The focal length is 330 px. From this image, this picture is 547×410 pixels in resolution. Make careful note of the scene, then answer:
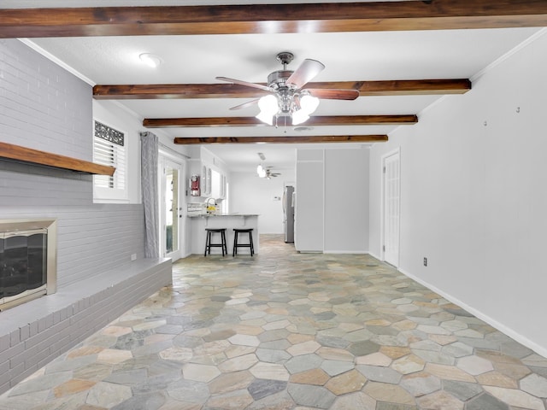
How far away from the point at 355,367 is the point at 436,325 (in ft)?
3.97

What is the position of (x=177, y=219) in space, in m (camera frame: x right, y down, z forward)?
(-1.92, 0.30, 6.52)

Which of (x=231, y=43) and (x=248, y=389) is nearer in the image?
(x=248, y=389)

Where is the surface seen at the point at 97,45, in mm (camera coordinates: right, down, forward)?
(-1443, -1303, 2674)

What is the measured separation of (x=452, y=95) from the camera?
12.3ft

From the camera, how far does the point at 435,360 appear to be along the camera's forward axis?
2.35 m

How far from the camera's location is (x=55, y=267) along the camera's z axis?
2.87m

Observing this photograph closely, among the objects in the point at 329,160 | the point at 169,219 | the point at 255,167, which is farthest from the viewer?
the point at 255,167

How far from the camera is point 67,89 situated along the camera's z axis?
3104 mm

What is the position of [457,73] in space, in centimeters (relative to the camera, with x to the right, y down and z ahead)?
(183, -130, 324)

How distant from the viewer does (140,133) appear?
4797 mm

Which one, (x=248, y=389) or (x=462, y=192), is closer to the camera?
(x=248, y=389)

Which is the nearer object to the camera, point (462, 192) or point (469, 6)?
point (469, 6)

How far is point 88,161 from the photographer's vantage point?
134 inches

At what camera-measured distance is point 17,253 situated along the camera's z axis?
8.17ft

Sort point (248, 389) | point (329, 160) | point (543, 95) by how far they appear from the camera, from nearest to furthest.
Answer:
point (248, 389) → point (543, 95) → point (329, 160)

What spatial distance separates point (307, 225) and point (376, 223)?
4.93 feet

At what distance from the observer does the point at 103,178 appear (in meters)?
3.84

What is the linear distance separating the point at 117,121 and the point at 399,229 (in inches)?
177

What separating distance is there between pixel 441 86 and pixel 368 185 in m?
3.96

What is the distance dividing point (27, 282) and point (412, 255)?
15.3 feet

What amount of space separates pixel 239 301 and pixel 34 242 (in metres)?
2.06

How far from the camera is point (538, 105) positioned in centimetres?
249
